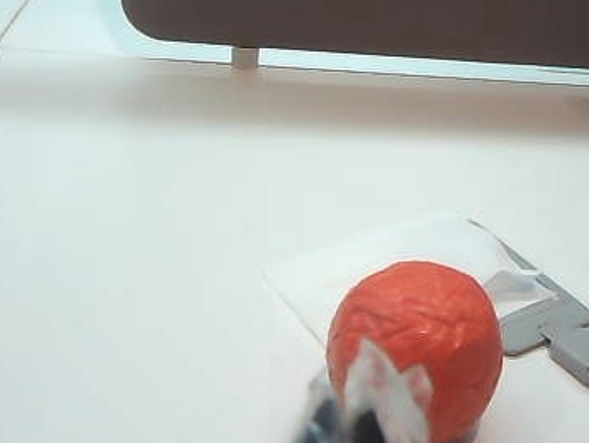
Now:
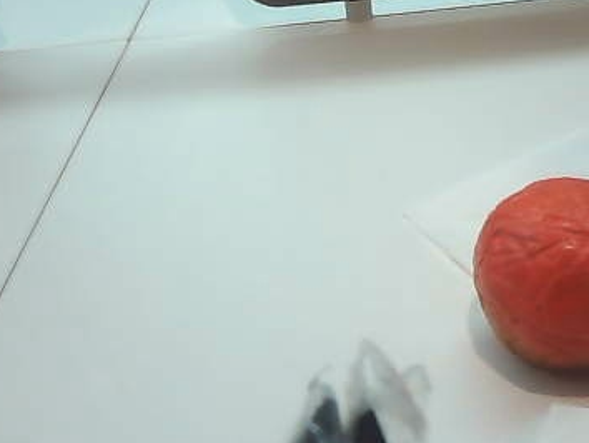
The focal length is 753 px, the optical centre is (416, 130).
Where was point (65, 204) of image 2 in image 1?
out of view
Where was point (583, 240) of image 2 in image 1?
[436, 326]
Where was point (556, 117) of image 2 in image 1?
[424, 195]
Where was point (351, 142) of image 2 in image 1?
[219, 192]
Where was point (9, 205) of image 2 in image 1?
out of view
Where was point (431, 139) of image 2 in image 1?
[301, 200]
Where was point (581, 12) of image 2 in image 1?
[459, 96]
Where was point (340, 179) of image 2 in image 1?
[202, 229]
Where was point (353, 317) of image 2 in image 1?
[196, 376]
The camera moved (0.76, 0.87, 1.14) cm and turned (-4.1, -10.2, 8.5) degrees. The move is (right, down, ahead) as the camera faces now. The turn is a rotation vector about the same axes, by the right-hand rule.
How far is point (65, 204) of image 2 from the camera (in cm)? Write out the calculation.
In image 1: out of view, so can't triangulate
Depth by eye ≈ 43.3 cm
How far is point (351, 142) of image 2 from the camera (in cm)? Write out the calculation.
In image 1: (219, 192)
Lens distortion: small
Without the rotation = (219, 192) rotated by (4.1, 10.2, -8.5) degrees = (364, 155)
Disparity in x = 364 − 351 = 13 px
Pixels from centre = 364 − 416 = -52 px
Depth = (focal length × move right − pixels from centre × move ahead) / disparity = (753 × 0.76 − (-52) × 1.14) / 13 = (572.28 − (-59.28)) / 13 = 631.56 / 13 = 48.6 cm
